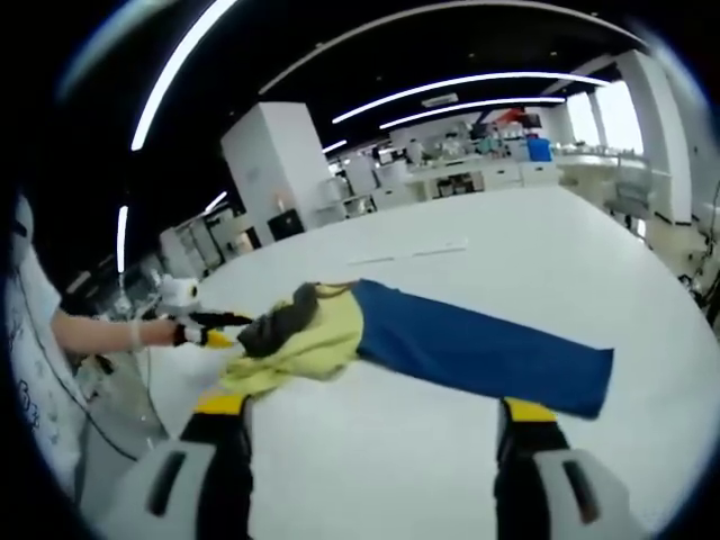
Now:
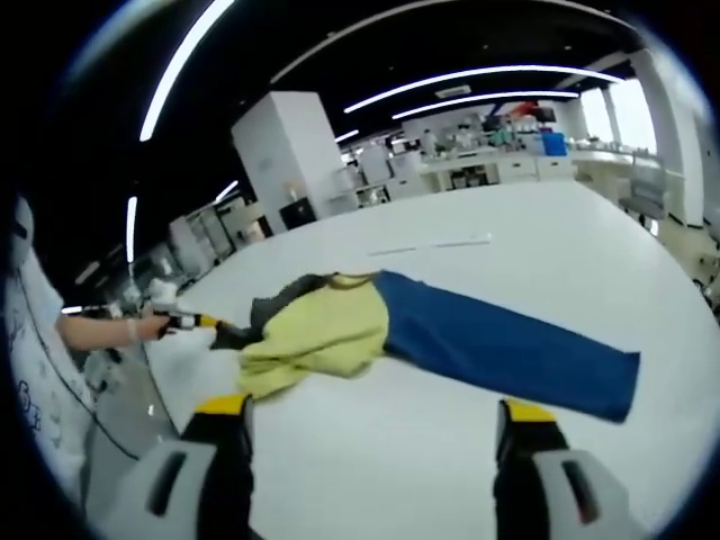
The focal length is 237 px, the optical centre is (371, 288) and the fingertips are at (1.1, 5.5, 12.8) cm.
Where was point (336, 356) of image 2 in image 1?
[313, 361]
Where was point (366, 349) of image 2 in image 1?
[341, 353]
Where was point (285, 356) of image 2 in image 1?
[267, 360]
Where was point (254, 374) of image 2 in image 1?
[238, 378]
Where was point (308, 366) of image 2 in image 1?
[288, 370]
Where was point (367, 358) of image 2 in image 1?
[341, 361]
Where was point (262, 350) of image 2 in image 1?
[247, 355]
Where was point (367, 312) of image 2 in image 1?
[344, 318]
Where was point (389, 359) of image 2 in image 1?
[362, 362]
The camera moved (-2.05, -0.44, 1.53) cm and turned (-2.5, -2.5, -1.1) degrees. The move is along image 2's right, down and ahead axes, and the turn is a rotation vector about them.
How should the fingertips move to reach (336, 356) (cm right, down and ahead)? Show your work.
Match in image 1: (313, 361)
Lens distortion: too large to triangulate
Depth: about 30.0 cm
Right of the camera: about -4.6 cm
Down from the camera: about 8.9 cm
From the fingertips = (right, down, depth) - fingertips = (-4.6, 8.9, 30.0) - (1.1, 5.5, 12.8) = (-5.7, 3.4, 17.2) cm
Between the fingers? no
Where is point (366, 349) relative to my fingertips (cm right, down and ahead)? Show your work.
Match in image 1: (341, 353)
Lens distortion: too large to triangulate
Depth: about 29.7 cm
Right of the camera: about -0.6 cm
Down from the camera: about 7.8 cm
From the fingertips = (right, down, depth) - fingertips = (-0.6, 7.8, 29.7) - (1.1, 5.5, 12.8) = (-1.7, 2.3, 16.9) cm
Between the fingers? no
